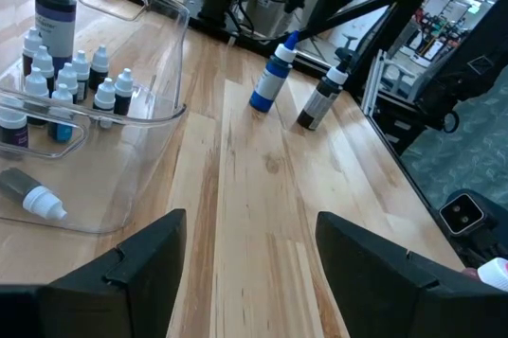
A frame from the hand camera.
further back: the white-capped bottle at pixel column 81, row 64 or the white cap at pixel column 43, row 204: The white-capped bottle.
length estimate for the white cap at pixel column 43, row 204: 2.6 cm.
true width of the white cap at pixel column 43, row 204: 1.6 cm.
